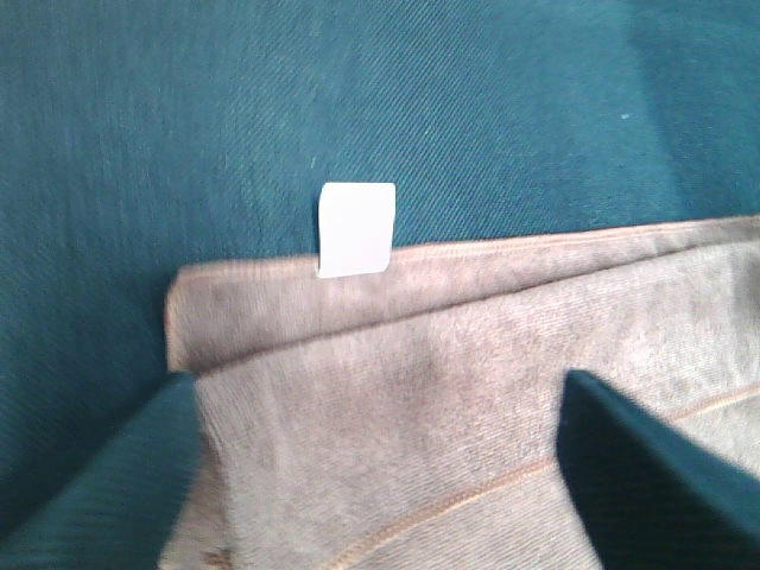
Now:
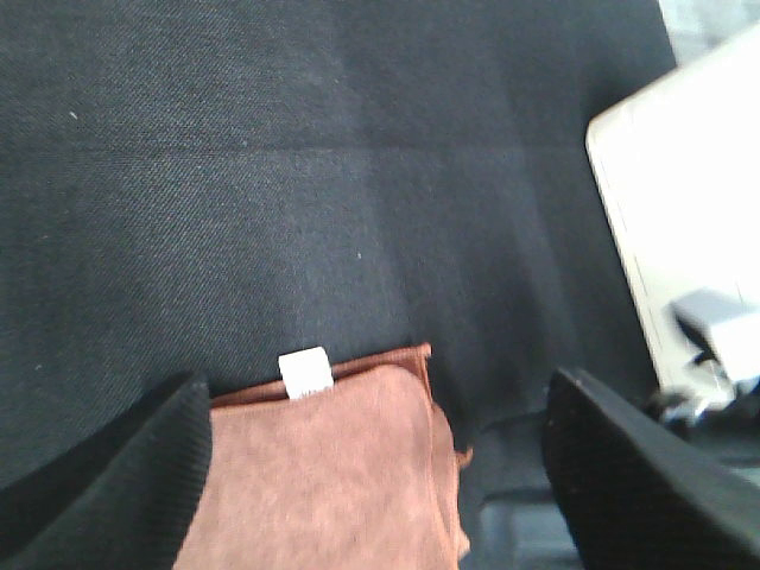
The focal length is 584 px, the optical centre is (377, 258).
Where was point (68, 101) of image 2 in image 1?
out of view
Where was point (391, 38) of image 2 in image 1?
out of view
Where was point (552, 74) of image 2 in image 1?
out of view
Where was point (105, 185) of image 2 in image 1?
out of view
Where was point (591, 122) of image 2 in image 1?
out of view
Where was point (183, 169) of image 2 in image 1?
out of view
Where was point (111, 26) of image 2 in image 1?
out of view
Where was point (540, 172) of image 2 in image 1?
out of view
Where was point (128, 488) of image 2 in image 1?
on the gripper
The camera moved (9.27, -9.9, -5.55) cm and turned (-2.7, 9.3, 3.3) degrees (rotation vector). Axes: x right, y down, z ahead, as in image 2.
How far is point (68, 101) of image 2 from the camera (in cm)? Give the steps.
In image 1: out of view, so can't triangulate
Depth ≈ 29.4 cm
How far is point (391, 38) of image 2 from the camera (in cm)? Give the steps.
In image 1: out of view, so can't triangulate
Depth ≈ 43.1 cm
